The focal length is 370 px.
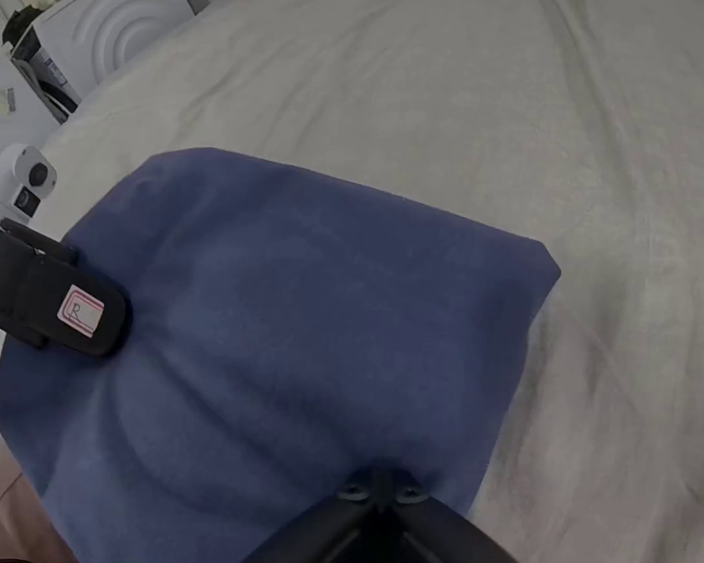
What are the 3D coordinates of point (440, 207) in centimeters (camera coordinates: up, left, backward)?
(3.5, -4.2, -16.8)

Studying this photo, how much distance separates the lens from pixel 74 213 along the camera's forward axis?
0.318 metres

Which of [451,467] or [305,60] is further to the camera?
[305,60]

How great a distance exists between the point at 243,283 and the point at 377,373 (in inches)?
2.80

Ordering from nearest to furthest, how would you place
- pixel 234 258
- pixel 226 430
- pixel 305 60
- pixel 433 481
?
pixel 433 481 → pixel 226 430 → pixel 234 258 → pixel 305 60

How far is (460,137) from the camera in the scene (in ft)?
0.625

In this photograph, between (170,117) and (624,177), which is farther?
(170,117)

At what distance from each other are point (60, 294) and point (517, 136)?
0.864 feet

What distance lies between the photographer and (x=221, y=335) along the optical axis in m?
0.146

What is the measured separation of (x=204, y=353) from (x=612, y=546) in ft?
0.567

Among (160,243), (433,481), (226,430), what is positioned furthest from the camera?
(160,243)

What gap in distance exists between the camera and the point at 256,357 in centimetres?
13.7

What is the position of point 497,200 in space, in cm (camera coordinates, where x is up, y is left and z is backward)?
(3.9, -6.8, -16.1)

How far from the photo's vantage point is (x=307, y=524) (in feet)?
0.237

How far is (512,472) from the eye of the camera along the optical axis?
0.103m

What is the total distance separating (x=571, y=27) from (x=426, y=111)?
0.626 feet

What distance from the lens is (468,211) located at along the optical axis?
0.162 m

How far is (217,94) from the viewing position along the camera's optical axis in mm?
331

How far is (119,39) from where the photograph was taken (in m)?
0.887

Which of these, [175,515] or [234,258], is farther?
[234,258]

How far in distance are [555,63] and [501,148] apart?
0.115m

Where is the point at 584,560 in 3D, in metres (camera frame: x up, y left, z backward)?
(-0.091, -0.075, -0.079)

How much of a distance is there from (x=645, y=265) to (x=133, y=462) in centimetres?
23.9
